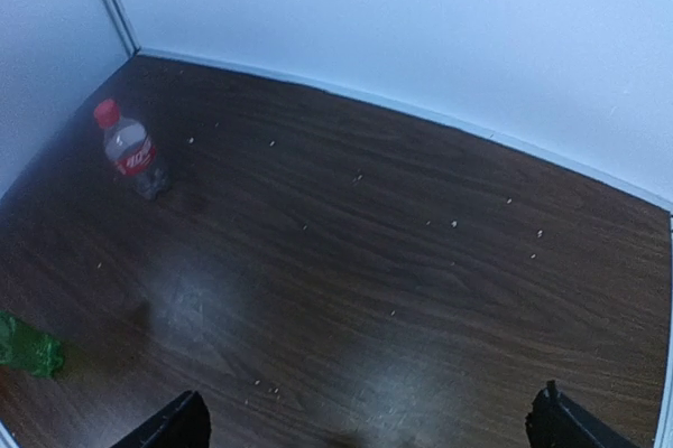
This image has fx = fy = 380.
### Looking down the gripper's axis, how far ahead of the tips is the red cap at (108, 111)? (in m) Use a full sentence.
Looking down the gripper's axis, the fingertips are behind the red cap at (108, 111) by 0.322 m.

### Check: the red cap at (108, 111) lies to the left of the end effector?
Yes.

